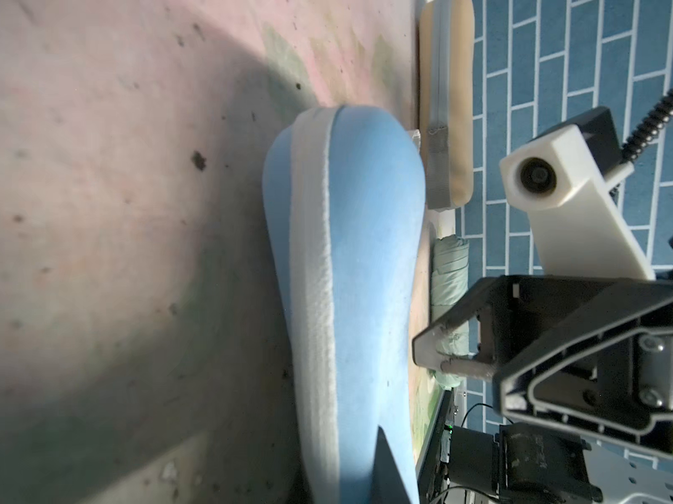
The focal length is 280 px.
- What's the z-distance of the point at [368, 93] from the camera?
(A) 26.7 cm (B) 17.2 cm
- (B)
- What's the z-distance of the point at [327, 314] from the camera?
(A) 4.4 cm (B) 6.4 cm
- (B)
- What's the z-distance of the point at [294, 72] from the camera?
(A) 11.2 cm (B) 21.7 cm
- (A)
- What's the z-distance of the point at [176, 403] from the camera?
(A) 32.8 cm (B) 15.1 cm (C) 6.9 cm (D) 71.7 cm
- (C)
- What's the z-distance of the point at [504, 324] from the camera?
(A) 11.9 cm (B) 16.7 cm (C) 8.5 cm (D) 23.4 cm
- (B)
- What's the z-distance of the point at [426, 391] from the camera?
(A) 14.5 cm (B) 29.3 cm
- (B)
